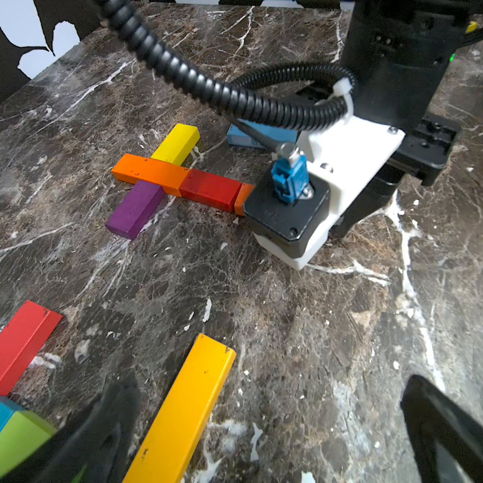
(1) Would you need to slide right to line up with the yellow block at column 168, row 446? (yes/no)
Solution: No.
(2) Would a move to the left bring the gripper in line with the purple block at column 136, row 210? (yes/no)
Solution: Yes.
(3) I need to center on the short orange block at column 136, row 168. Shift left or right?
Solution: Left.
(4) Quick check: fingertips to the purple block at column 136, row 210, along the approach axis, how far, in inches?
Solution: 7.4in.
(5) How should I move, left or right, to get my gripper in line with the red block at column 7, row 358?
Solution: Left.
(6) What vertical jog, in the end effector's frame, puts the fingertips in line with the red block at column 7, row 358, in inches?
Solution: Down by 3.2in.
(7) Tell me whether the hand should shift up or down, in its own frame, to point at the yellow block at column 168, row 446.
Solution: Down.
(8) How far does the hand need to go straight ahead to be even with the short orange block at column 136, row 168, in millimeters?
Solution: 238mm.
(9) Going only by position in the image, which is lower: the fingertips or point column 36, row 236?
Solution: The fingertips.
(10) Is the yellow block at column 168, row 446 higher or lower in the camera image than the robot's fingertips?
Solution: Lower.
